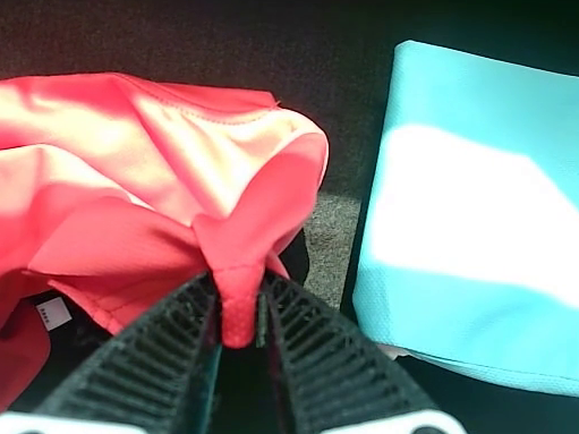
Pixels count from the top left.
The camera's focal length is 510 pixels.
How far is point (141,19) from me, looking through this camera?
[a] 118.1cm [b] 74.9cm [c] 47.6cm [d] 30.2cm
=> [d]
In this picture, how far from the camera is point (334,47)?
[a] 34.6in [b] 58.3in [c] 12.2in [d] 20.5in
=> [c]
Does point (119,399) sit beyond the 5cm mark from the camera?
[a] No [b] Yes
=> [b]
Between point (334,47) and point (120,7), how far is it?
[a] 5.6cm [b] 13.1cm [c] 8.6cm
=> [b]
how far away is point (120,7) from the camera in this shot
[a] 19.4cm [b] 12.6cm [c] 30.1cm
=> [c]
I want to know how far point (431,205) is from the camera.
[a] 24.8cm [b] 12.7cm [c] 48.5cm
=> [a]
